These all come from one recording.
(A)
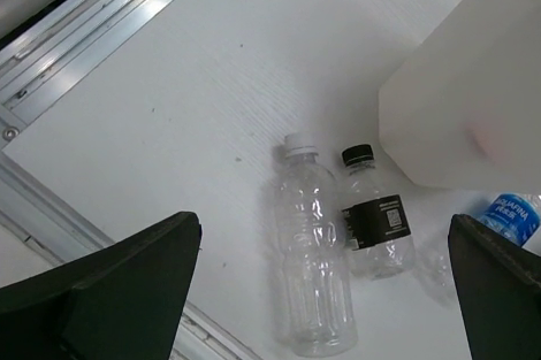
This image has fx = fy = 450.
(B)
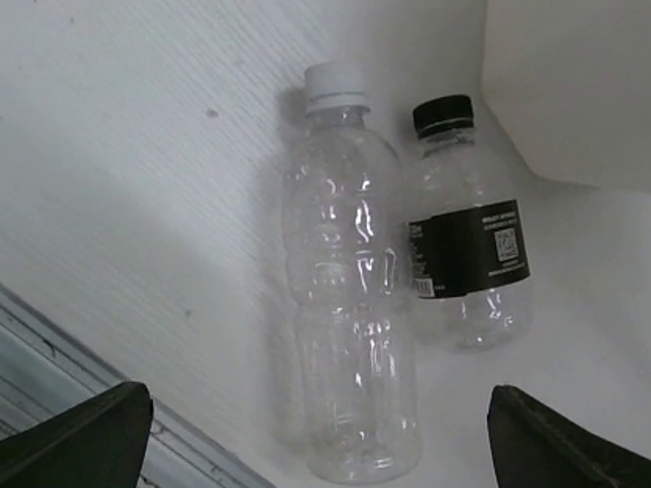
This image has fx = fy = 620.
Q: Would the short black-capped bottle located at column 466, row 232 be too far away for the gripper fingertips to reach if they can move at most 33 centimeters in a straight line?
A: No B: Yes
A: A: No
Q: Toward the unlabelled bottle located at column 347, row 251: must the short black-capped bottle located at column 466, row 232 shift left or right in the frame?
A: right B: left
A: B: left
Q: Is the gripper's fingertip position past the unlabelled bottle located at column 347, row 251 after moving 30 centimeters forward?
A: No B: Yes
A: B: Yes
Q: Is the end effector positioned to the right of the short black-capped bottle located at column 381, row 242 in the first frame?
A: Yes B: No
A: B: No
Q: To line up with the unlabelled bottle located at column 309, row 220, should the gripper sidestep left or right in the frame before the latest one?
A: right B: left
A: B: left
